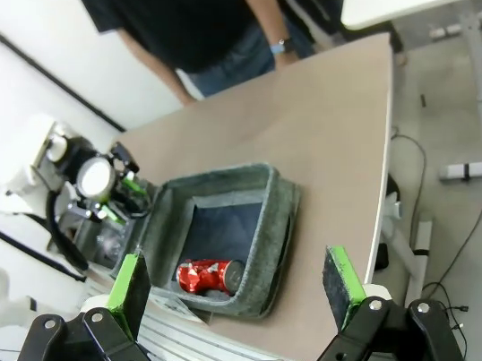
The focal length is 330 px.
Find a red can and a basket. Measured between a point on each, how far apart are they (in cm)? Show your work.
Red can: pixel (209, 275), depth: about 47.6 cm
Basket: pixel (275, 212), depth: about 45.2 cm
Gap in the image plane: about 13.9 cm
Depth gap = 47.6 - 45.2 = 2.4 cm
Straight-line distance = sqrt(gap in the image plane^2 + depth gap^2) = sqrt(13.9^2 + 2.4^2) = 14.1 cm
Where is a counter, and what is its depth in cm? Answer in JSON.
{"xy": [315, 123], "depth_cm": 58.0}
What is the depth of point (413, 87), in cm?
152.6
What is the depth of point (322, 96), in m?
0.606
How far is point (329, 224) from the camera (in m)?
0.446
